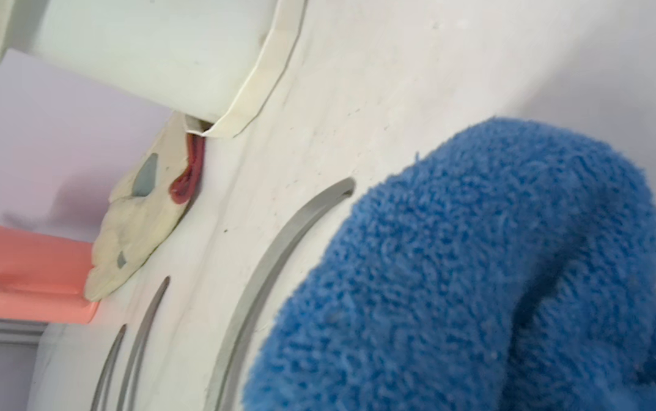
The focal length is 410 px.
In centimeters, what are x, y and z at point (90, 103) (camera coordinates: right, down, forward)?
(-26.0, -10.5, 52.4)

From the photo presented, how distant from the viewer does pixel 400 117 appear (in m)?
0.19

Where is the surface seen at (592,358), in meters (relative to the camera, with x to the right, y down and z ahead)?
(0.050, 0.027, 0.069)

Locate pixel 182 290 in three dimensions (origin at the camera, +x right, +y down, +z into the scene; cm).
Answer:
(-11.0, 6.4, 34.4)

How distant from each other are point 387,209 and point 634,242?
0.162ft

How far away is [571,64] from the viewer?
12.5cm

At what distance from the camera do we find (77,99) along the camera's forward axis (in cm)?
51.8

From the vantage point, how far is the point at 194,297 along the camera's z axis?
1.053 ft

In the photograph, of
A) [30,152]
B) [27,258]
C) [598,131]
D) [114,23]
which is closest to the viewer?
[598,131]

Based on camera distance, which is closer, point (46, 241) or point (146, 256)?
point (146, 256)

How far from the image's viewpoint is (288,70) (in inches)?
11.64

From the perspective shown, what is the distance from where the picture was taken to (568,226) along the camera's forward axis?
0.07 m

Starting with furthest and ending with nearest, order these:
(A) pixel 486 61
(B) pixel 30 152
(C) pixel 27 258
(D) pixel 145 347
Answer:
(B) pixel 30 152
(C) pixel 27 258
(D) pixel 145 347
(A) pixel 486 61

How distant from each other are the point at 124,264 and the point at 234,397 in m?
0.26

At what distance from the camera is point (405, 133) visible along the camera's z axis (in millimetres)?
181

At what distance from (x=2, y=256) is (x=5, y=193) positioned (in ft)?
0.48

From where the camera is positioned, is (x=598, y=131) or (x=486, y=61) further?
(x=486, y=61)

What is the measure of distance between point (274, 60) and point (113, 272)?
299 millimetres

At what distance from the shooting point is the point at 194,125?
1.235ft

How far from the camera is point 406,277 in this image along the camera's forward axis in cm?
6.5

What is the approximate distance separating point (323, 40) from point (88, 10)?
12.5 centimetres

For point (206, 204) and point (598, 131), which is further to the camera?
point (206, 204)

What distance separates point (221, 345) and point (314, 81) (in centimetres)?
16.3
